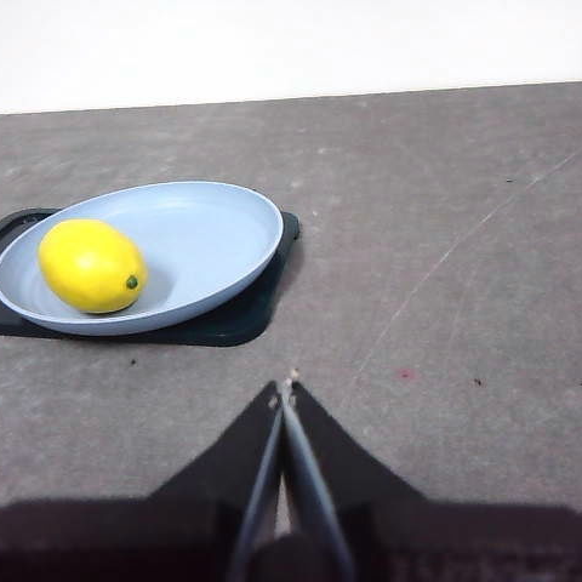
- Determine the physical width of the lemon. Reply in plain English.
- About 0.069 m.
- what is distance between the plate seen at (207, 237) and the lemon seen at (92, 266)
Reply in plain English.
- About 0.114 m, straight-line.
